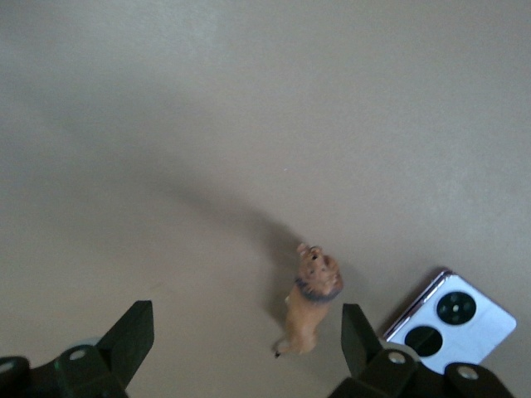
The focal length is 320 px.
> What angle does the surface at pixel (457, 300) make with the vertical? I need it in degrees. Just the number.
88
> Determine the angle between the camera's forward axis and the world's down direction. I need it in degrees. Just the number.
11
